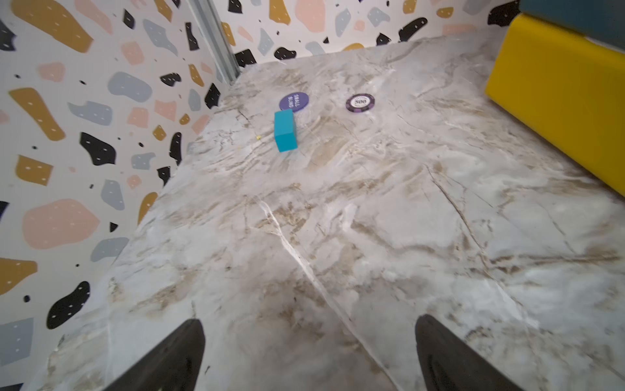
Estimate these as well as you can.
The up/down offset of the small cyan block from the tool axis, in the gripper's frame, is 5.2 cm up.
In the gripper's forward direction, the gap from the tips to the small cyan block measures 24.3 cm.
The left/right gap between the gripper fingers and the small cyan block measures 3.4 cm to the left.
